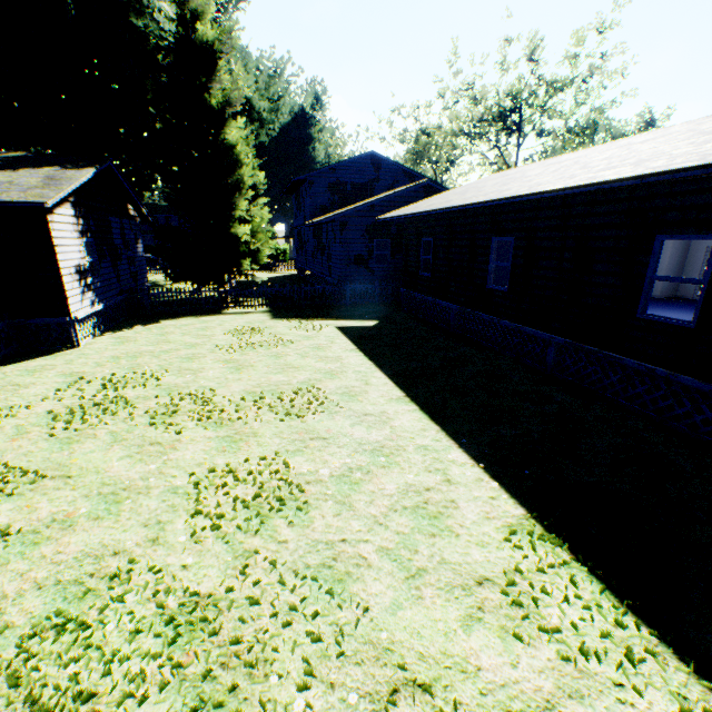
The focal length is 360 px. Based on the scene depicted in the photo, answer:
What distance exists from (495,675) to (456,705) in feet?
1.54

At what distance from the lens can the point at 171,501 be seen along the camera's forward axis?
16.3 feet

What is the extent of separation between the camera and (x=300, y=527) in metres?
4.52

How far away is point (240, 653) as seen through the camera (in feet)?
10.3

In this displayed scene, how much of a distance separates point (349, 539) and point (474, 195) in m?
11.3

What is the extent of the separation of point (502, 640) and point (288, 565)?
87.9 inches

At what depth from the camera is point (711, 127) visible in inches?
310

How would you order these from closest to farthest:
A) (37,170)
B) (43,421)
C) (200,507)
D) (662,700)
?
(662,700) < (200,507) < (43,421) < (37,170)

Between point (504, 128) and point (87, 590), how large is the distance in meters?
48.9

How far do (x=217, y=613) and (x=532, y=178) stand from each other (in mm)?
12387

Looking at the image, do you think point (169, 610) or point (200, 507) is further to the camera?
point (200, 507)

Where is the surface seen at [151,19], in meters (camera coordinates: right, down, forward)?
(-11.73, -19.33, 20.45)

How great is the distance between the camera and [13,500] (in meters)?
5.00

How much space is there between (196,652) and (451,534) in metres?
2.91

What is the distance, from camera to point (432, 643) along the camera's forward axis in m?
3.22

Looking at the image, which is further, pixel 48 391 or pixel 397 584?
pixel 48 391

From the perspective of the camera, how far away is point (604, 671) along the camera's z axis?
3014mm

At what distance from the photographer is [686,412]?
7570 mm

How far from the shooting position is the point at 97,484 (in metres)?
5.32

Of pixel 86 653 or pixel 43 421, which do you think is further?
pixel 43 421

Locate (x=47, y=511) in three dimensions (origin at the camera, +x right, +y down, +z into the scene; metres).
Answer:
(-4.16, 2.09, 4.80)

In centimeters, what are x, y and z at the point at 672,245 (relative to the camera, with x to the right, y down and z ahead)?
(1370, -479, 1541)

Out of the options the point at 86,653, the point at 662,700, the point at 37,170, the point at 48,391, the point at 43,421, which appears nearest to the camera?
the point at 662,700
